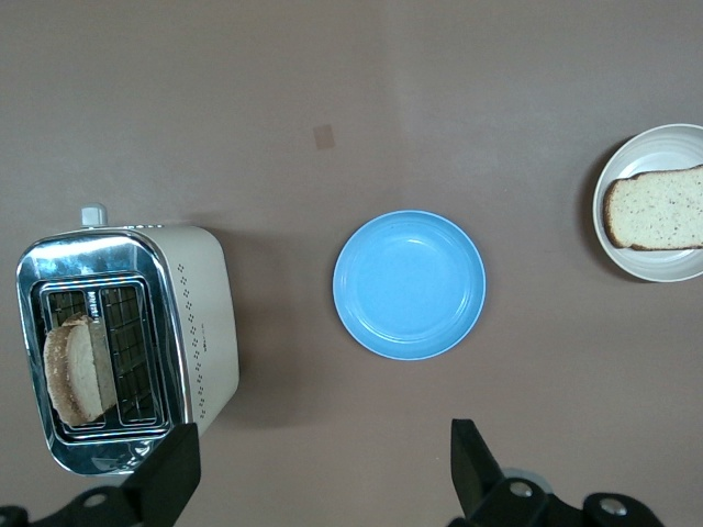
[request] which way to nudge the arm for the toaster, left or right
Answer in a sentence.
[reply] Compared with the jaws, the toaster is off to the left.
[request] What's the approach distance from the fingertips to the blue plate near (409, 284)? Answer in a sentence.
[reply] The approach depth from the fingertips to the blue plate is about 41.1 centimetres.
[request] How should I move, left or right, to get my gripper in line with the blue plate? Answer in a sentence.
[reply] Horizontally, the blue plate is offset from the gripper to the right.
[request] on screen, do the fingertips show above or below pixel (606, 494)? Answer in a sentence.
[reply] In the picture, the fingertips are above pixel (606, 494).
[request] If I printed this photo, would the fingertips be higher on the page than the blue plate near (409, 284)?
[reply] No.
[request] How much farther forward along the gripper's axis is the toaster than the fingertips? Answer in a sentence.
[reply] The approach depth from the fingertips to the toaster is about 29.3 centimetres.
